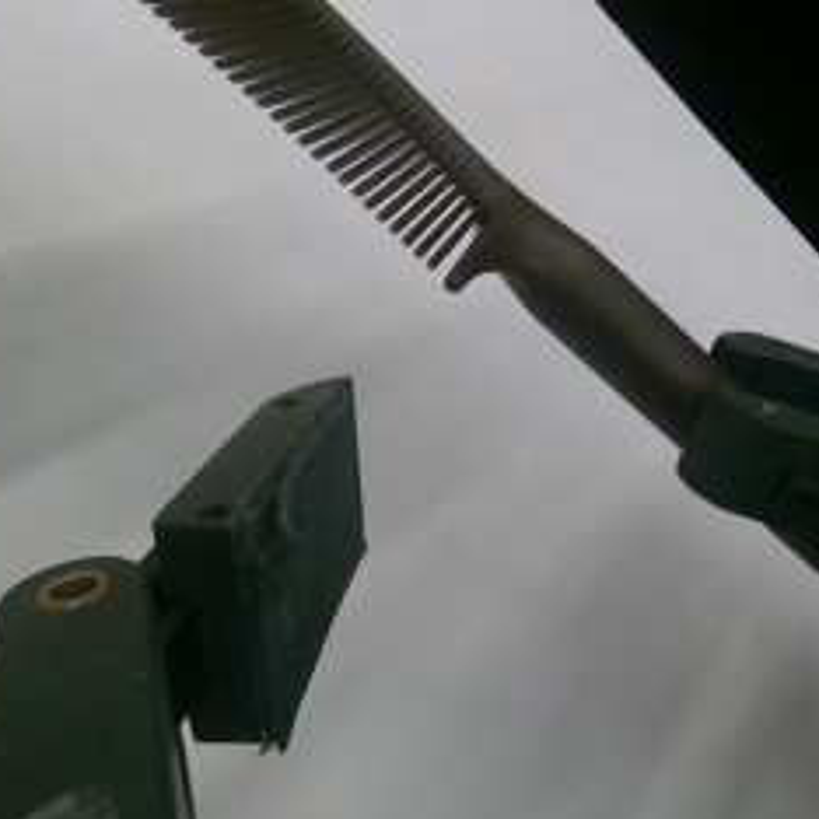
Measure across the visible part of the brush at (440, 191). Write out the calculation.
Actual size ≈ 2.1 cm
Edges: (399, 237), (474, 155)
Apparent size = √((474 - 399)² + (237 - 155)²) = 111 px
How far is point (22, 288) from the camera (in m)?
0.18
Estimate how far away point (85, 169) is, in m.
0.21
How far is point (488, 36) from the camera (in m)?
0.34
